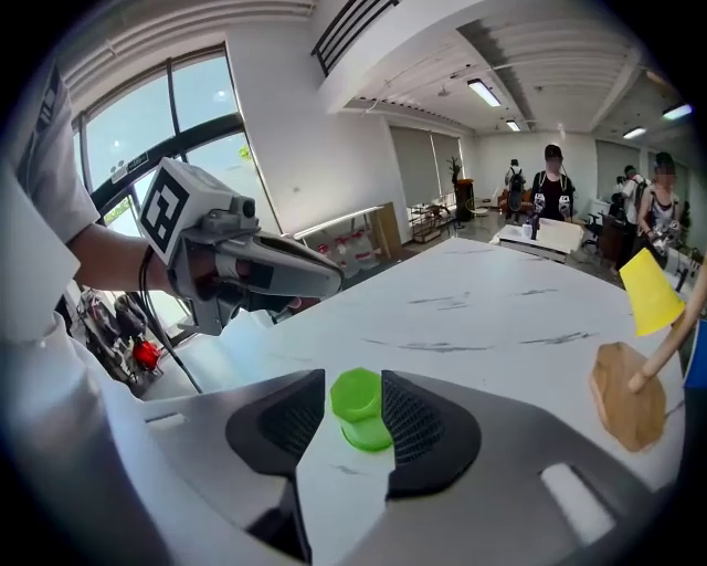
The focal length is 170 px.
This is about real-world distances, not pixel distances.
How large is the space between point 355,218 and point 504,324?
246.8cm

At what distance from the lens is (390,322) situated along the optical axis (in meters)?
0.30

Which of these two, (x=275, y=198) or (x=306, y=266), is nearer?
(x=306, y=266)

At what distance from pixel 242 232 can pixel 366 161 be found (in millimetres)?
3193

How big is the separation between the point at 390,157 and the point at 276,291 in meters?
3.66

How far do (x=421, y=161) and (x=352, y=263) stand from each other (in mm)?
3192

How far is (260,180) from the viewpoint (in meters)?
1.90

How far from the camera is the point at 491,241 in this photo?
279.6cm

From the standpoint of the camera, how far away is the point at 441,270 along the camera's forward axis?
39.9 centimetres

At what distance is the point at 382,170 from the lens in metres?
2.69

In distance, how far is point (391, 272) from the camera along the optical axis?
1.514 feet

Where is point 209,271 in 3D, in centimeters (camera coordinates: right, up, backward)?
(-12.5, 1.5, -11.8)

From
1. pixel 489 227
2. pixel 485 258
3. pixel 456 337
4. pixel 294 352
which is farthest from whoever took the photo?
pixel 489 227

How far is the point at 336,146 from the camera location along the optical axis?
215.7 cm

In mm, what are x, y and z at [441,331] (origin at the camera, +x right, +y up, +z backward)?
(142, -69, -248)

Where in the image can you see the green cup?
[356,401]

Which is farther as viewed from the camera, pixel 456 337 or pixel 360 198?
pixel 360 198

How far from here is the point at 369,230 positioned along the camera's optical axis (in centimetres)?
255.3
